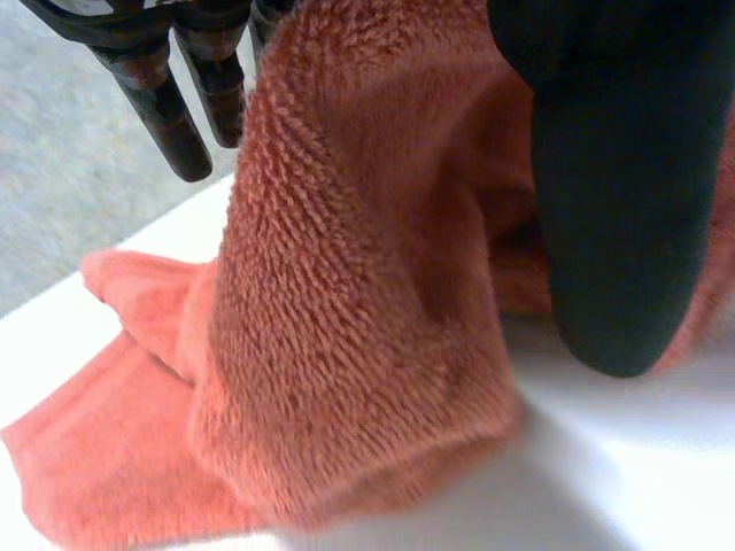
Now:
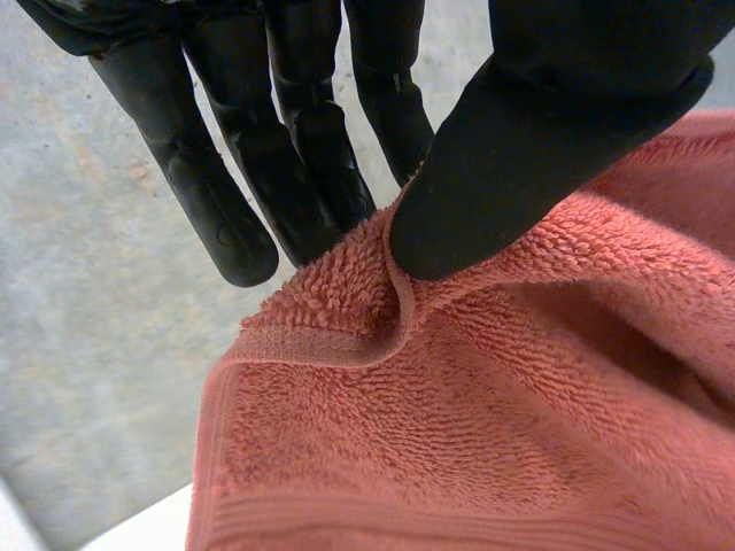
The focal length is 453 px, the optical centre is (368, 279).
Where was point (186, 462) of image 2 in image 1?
[28, 277]
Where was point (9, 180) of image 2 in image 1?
out of view
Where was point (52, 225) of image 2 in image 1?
out of view
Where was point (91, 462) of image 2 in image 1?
out of view
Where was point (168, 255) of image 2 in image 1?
out of view
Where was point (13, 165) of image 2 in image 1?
out of view
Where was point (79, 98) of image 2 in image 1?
out of view
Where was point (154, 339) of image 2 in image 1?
out of view
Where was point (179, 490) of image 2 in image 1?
[28, 302]
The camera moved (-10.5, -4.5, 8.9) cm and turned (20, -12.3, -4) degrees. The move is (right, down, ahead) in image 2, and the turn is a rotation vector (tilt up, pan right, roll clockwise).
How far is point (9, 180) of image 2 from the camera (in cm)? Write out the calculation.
Match in image 1: out of view, so can't triangulate
Depth by eye ≈ 56.1 cm
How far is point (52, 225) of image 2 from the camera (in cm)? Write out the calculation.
Match in image 1: out of view, so can't triangulate
Depth by eye ≈ 57.4 cm
